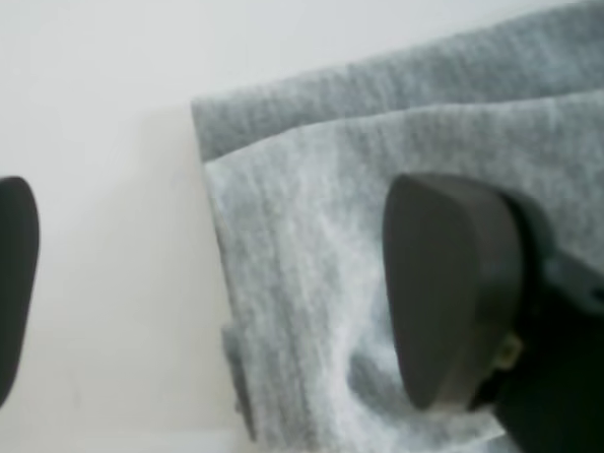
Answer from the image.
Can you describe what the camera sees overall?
A piece of heathered grey fabric, folded in layers, lies on a plain white surface. Dark gripper fingers show at the left edge and on the right, with the right one in front of the cloth.

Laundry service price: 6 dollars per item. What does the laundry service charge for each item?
It charges 6 dollars per item.

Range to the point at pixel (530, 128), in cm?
16.4 cm

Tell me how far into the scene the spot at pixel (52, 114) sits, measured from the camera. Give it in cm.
19.4 cm

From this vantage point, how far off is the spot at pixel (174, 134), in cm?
18.7 cm

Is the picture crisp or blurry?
It is somewhat blurry, with soft detail throughout.

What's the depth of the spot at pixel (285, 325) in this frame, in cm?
17.0 cm

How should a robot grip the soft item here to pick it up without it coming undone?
Pinch all the layers together gently.

